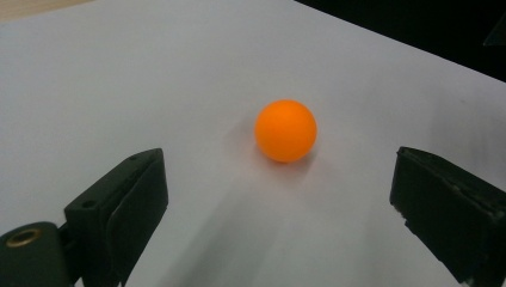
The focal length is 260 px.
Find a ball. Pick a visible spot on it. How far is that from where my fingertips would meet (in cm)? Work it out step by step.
Where the fingertips would meet: at (275, 160), depth ≈ 11.4 cm
Ball: at (284, 130), depth ≈ 15.2 cm
Ahead = object depth − fingertip depth = 15.2 − 11.4 = 3.8 cm
Right of the fingertips ≈ 0.9 cm
Down from the fingertips ≈ -1.5 cm
Total distance = √(ahead² + right² + down²) = √(3.8² + 0.9² + (-1.5)²) = 4.2 cm
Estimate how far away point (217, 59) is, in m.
0.247
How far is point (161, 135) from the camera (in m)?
0.176
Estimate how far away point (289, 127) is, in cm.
15.1
